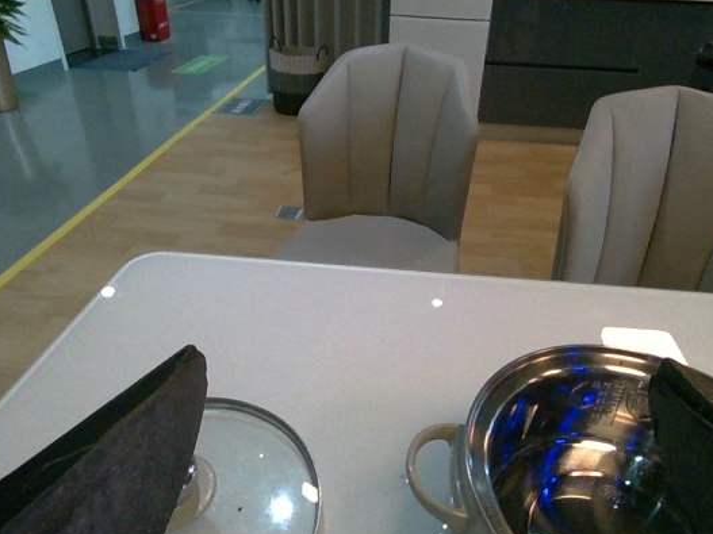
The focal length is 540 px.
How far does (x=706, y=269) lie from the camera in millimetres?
1137

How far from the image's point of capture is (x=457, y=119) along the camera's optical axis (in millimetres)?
1330

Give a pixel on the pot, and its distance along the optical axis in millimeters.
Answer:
(485, 433), 371 millimeters

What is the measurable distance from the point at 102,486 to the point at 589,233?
1168 millimetres

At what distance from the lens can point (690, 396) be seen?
8.7 cm

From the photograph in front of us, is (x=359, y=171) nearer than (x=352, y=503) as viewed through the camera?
No

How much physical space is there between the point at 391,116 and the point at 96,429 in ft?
4.744

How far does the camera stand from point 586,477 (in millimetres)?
428

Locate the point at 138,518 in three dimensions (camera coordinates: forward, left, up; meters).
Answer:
(0.081, 0.032, -0.037)

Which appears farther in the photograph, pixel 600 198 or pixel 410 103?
pixel 410 103

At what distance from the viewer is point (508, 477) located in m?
0.398

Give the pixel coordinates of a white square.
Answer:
(641,342)

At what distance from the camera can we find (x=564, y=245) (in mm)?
1122

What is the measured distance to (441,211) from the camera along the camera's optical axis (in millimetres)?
1480

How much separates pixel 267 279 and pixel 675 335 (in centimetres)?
55.4

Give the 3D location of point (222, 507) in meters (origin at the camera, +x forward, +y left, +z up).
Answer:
(0.464, 0.113, -0.204)

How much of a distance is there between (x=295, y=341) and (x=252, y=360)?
0.192 feet

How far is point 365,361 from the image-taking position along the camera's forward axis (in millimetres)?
635

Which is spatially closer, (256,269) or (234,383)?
(234,383)
